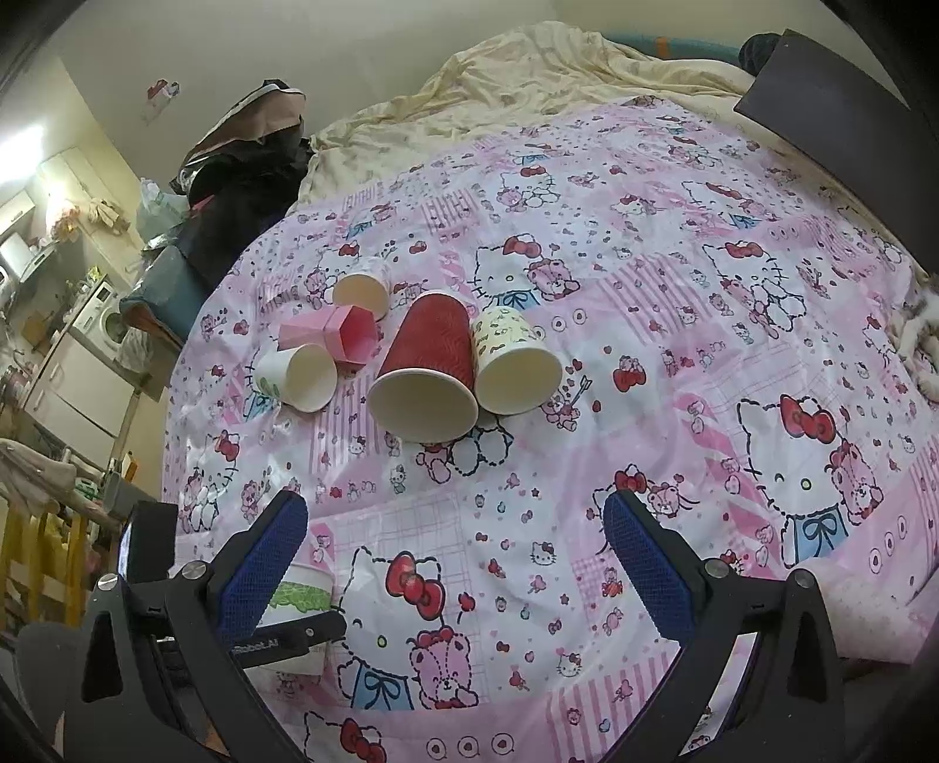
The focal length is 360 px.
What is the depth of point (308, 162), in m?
1.076
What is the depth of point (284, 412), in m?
0.388
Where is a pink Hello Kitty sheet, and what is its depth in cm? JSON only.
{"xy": [712, 297], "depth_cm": 26.4}
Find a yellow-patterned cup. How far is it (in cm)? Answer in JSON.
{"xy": [520, 374], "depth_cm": 26.8}
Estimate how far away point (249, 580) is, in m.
0.071
